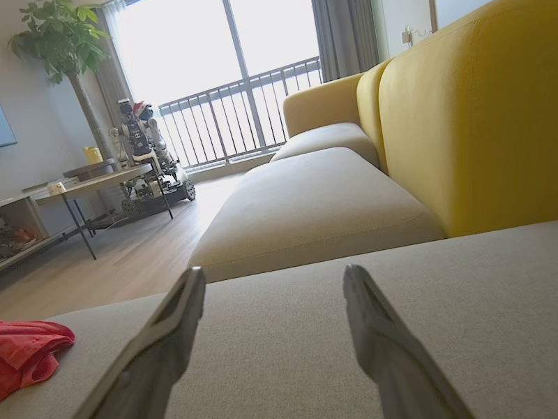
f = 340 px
| distance from camera to the spot at (203, 118) | 358.5 cm |
| real distance the spot at (373, 86) to the spot at (400, 72) | 59.7 cm |
| measured depth of the spot at (373, 86) | 156.7 cm |
| closest between the spot at (400, 72) and the spot at (492, 41) | the spot at (492, 41) |
| distance camera to the spot at (7, 198) | 228.2 cm |
